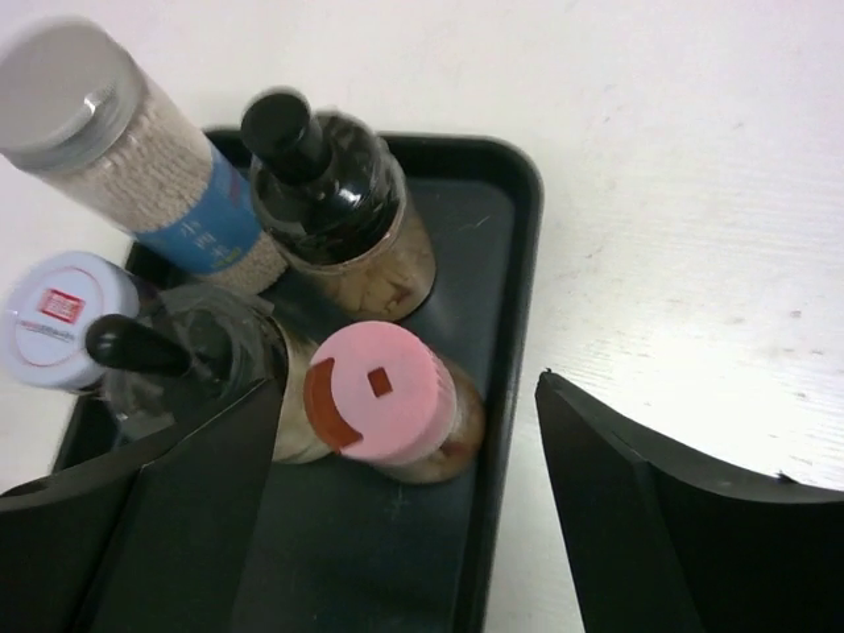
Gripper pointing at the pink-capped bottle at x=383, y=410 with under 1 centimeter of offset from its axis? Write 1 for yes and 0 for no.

0

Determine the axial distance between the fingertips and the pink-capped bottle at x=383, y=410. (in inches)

0.2 inches or so.

